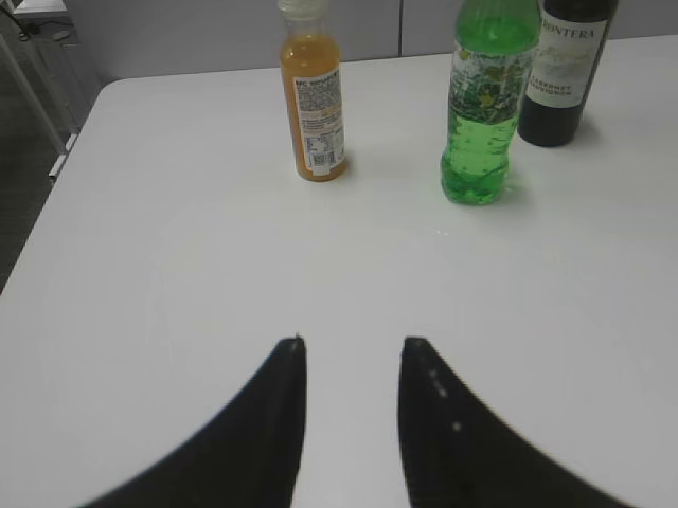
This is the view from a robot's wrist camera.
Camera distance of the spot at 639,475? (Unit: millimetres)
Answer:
326 millimetres.
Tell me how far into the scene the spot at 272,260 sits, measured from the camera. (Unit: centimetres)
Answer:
45.7 centimetres.
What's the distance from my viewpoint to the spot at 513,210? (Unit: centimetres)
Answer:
49.2 centimetres.
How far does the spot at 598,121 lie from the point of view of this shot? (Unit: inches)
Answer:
23.0 inches.
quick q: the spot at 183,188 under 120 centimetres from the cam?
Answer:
Yes.
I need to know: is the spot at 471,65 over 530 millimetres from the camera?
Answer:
No.
